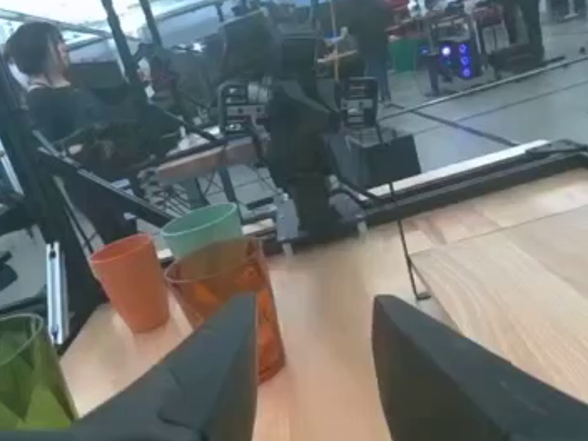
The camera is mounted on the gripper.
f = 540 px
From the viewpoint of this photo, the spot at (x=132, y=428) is 57 millimeters away.
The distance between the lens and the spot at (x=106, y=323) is 704 millimeters.
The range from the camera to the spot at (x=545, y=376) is 314 millimeters.
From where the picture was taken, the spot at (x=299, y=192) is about 754 millimeters away.
